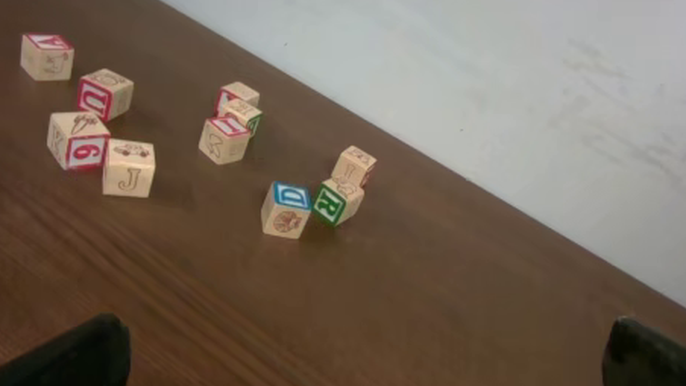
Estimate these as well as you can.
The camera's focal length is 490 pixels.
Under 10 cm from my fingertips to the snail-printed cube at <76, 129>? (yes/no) no
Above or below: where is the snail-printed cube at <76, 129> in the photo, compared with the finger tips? above
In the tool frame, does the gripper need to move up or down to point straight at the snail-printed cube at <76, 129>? down
